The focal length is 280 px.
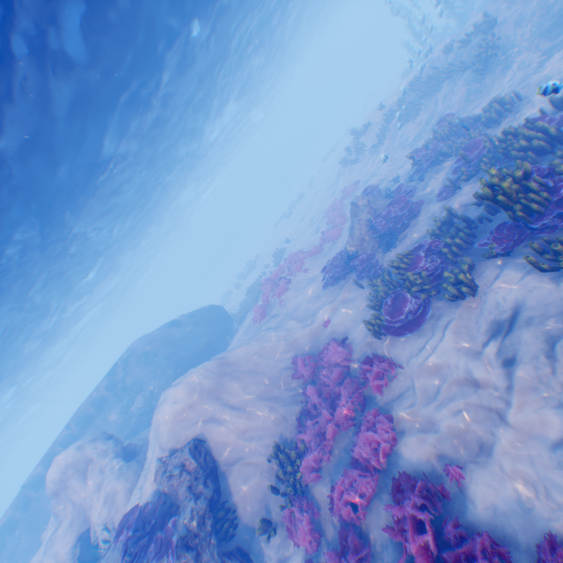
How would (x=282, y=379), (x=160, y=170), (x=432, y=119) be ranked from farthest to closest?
(x=160, y=170)
(x=432, y=119)
(x=282, y=379)

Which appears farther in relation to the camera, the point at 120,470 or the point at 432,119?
the point at 432,119

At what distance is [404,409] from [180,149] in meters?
24.4

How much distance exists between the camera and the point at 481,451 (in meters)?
5.36

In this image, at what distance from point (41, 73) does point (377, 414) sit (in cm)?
1327

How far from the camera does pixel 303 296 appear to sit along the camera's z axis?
16.1 meters

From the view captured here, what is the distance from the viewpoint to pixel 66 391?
6619cm

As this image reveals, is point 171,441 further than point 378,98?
No

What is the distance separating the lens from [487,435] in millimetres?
5441

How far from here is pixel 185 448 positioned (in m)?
9.01

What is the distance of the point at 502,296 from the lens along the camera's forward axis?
265 inches

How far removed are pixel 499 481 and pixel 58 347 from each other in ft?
127

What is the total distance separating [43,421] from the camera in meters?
65.3

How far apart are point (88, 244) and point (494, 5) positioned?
27304 millimetres

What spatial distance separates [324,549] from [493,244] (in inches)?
335

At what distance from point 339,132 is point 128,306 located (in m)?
57.4

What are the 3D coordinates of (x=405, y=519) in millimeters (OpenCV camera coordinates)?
(2297, 4421, 5230)

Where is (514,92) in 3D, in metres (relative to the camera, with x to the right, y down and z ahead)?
(9.07, -7.35, 10.97)

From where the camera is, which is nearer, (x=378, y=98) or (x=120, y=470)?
(x=120, y=470)

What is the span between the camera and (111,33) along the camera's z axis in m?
9.27

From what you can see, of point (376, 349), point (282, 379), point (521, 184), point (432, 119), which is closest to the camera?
point (521, 184)

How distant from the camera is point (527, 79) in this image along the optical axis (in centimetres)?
1168

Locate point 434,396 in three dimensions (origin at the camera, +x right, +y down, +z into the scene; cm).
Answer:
(368, 277, 679)
